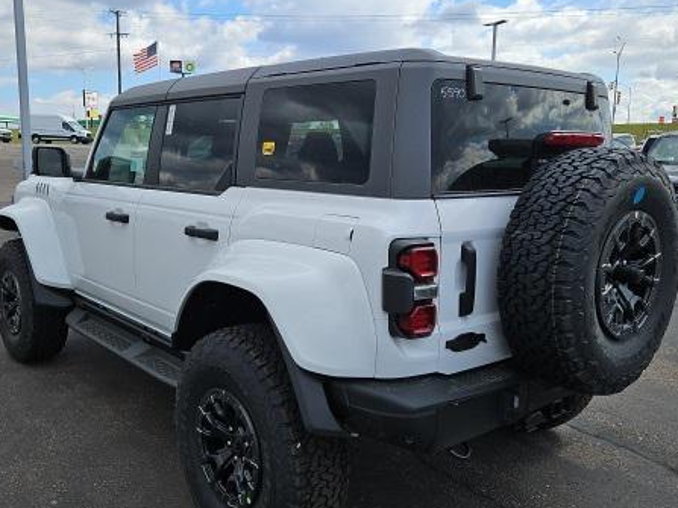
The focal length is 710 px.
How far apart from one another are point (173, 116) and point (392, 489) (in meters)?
2.15

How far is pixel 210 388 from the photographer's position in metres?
2.81

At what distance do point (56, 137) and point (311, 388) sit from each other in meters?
57.0

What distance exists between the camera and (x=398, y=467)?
11.6 ft

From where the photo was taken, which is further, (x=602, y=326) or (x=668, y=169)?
(x=668, y=169)

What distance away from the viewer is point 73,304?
15.0 ft

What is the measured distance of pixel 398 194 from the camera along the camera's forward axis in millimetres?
2429

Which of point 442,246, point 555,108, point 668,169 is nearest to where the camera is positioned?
point 442,246

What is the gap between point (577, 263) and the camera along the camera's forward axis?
2.36m

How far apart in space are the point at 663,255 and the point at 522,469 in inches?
52.3

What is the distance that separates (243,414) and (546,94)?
1848mm

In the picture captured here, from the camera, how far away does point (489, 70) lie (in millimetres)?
2782

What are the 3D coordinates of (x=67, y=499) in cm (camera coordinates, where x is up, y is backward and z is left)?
(-110, -313, 121)

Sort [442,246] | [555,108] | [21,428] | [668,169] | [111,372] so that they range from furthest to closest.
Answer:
[668,169], [111,372], [21,428], [555,108], [442,246]

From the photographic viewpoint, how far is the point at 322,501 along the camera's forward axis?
2510mm

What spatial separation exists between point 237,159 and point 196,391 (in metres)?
1.02

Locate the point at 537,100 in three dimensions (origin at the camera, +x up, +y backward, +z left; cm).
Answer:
(65, -300, -84)

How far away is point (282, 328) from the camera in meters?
2.48

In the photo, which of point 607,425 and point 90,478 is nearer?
point 90,478

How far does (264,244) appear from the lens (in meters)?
2.76

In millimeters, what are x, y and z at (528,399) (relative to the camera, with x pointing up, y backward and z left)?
(-554, -2708, -722)

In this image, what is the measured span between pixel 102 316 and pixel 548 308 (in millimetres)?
2834

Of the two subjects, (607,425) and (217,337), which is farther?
(607,425)
